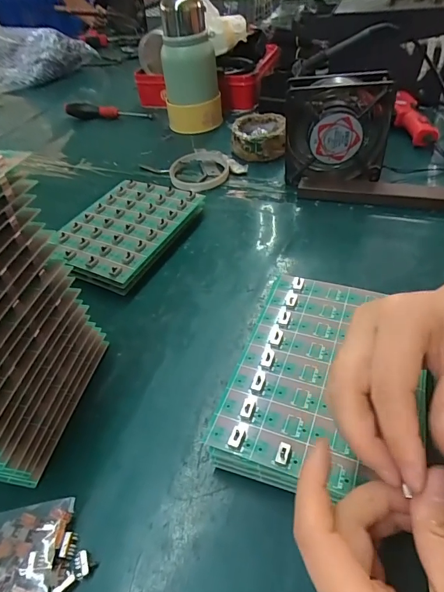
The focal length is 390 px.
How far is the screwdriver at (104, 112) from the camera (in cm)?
74.3
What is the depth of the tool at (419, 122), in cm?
58.6
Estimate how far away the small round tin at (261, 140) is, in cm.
58.2
